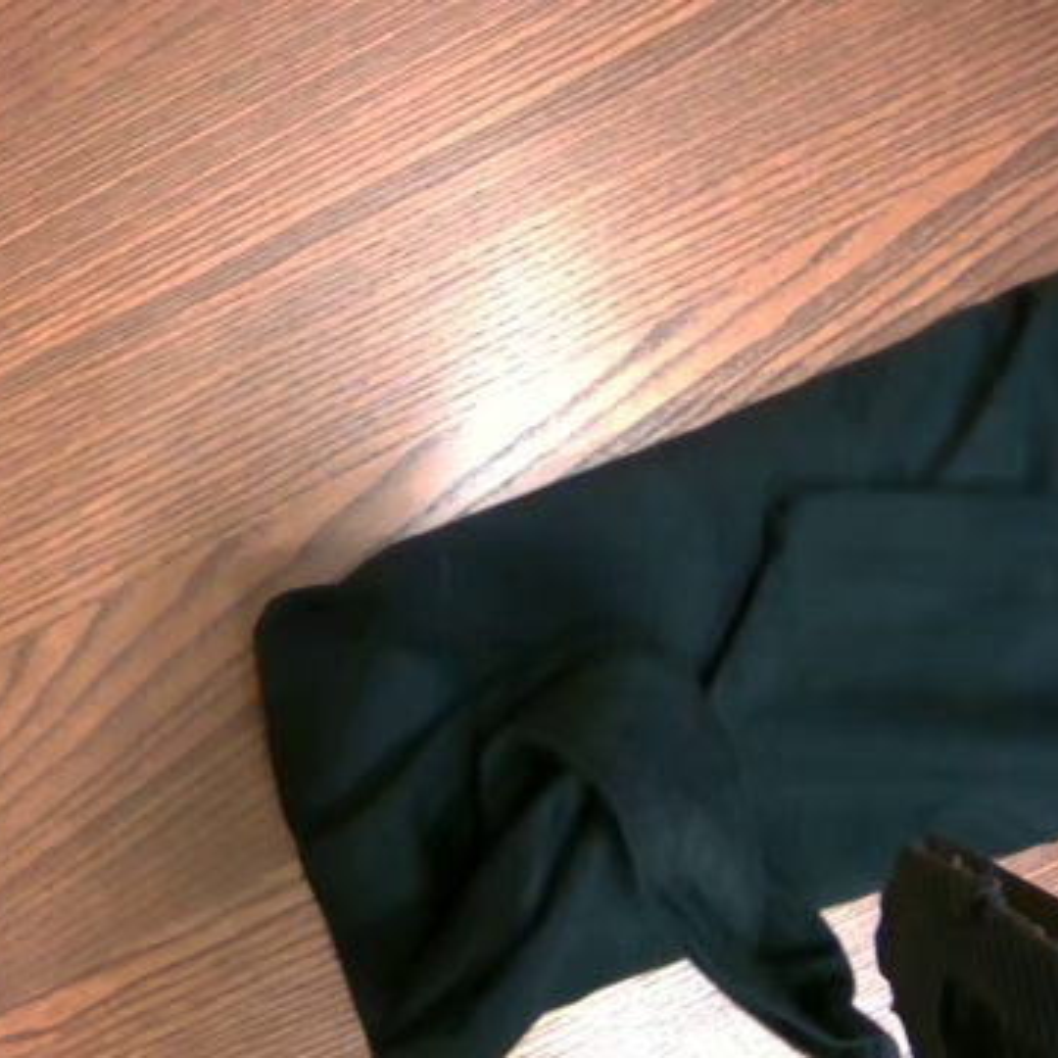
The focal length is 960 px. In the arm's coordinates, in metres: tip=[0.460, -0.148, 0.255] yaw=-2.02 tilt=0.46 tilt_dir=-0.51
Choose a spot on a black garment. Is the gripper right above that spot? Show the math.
Black garment: pixel (786, 650)
Where the gripper would land: (411, 630)
Error right in the image ≈ 0.137 m
Error up in the image ≈ -0.007 m
Image right, in the arm's axes = (cos(yaw), sin(yaw)) = (cos(-2.02), sin(-2.02)) = (-0.434, -0.901)
Image up, in the arm's axes = (-sin(yaw), cos(yaw)) = (0.901, -0.434)
Move = error right × image right + error up × image up = 0.137 × (-0.434, -0.901) + (-0.007) × (0.901, -0.434) = (-0.066, -0.120) m
Target = tip + move = (0.460, -0.148) + (-0.066, -0.120) = (0.394, -0.268) m
Distance to move = √((-0.066)² + (-0.120)²) = 0.137 m
Lined up (within 0.02 m)? 0.137 ≥ 0.02, so no
